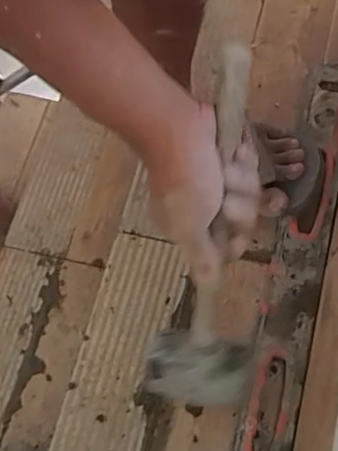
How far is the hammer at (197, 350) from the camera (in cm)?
40.2
